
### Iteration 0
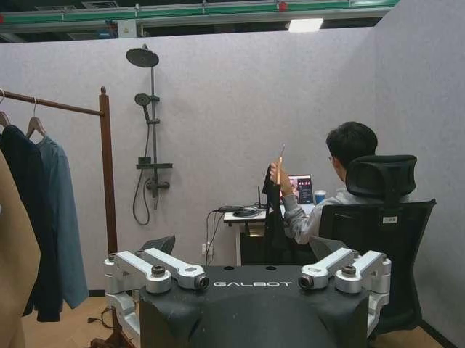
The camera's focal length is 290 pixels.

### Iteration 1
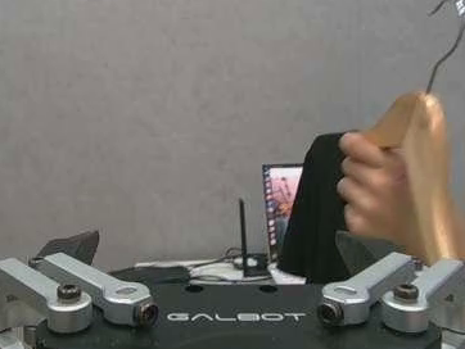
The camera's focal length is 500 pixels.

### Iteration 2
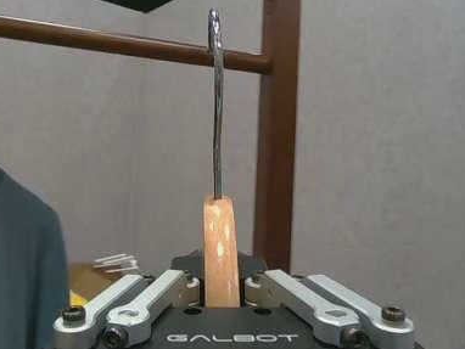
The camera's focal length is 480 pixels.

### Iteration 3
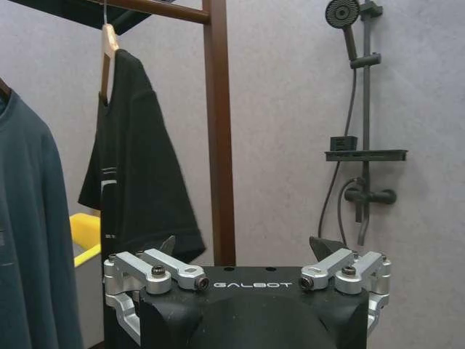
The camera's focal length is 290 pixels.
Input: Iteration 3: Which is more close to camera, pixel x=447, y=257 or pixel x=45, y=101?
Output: pixel x=447, y=257
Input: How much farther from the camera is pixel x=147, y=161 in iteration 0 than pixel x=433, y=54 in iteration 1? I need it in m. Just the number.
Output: 0.92
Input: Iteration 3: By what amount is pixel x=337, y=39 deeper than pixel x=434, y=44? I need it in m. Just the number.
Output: 0.21
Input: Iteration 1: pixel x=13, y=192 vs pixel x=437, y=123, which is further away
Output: pixel x=13, y=192
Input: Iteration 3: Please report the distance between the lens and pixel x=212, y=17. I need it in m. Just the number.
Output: 0.53
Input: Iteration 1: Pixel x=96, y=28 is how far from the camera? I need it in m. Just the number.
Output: 1.29
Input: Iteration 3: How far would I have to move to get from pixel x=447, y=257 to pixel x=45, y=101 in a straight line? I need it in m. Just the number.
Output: 2.54
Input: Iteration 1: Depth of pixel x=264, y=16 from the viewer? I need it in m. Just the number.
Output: 1.34
